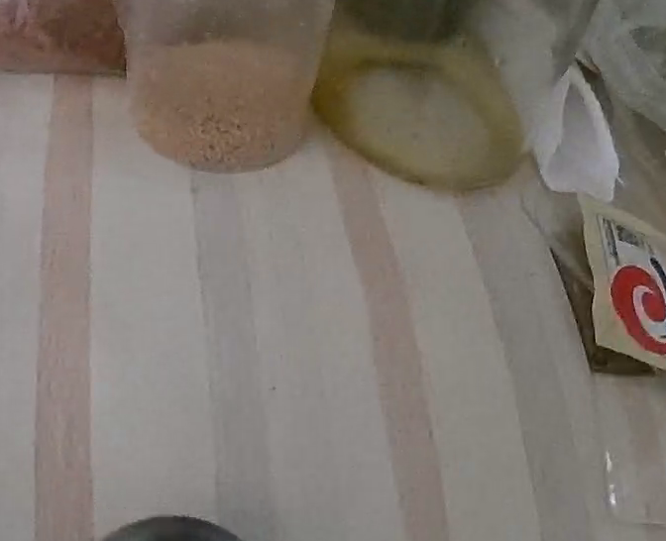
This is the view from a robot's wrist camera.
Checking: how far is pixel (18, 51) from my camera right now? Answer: The estimated depth of pixel (18, 51) from the camera is 16.7 cm.
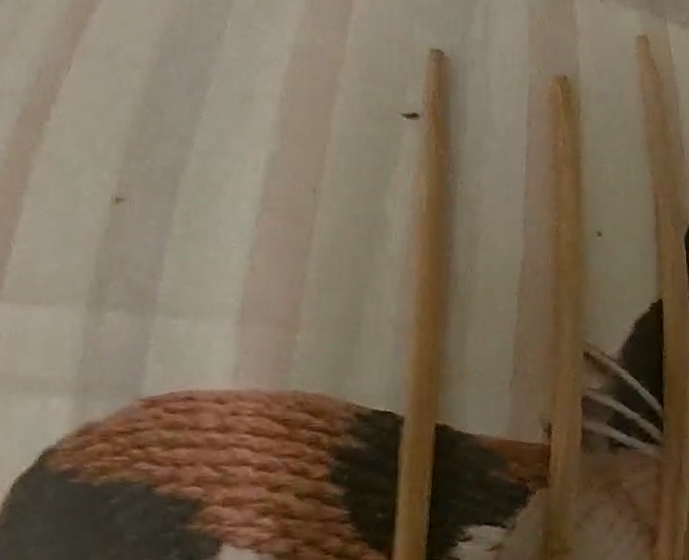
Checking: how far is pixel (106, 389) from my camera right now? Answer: The estimated depth of pixel (106, 389) from the camera is 12.4 cm.
